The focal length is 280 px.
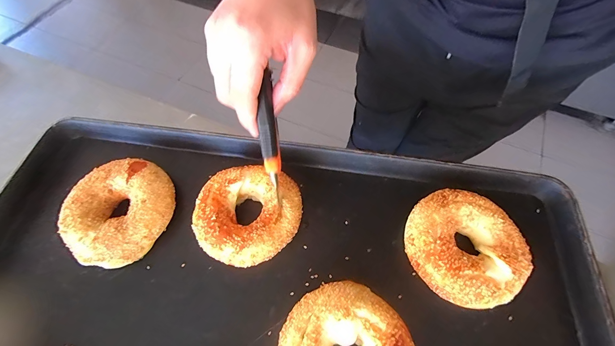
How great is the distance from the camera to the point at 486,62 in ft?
1.36

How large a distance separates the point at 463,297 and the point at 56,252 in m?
0.41

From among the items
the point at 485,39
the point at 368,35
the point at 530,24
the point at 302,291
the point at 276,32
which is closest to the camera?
the point at 276,32

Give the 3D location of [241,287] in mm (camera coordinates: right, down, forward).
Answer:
(-66, 113, 282)

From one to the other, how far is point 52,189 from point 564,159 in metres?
2.36

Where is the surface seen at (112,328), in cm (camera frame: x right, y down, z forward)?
(-18.6, 14.8, 27.0)

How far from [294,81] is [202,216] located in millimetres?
157

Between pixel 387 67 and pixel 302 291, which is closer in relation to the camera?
pixel 302 291

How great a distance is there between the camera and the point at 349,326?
0.762 feet

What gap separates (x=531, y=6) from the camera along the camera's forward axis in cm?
29.3

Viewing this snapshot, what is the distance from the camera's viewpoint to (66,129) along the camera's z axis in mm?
343

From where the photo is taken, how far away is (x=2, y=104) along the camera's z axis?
0.41 meters

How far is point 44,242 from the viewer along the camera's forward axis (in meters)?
0.31

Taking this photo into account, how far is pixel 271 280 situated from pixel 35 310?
8.89 inches

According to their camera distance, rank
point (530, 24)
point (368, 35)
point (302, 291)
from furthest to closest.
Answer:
point (368, 35)
point (530, 24)
point (302, 291)

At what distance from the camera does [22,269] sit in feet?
0.94

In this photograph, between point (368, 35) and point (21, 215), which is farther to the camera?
point (368, 35)

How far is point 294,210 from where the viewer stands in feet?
0.94

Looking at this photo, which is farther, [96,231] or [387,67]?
[387,67]

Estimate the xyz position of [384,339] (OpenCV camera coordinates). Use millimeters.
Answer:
(62, 133, 226)

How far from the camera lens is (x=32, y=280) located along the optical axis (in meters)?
0.28

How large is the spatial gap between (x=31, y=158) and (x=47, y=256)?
0.12 metres

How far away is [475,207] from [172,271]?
309 mm
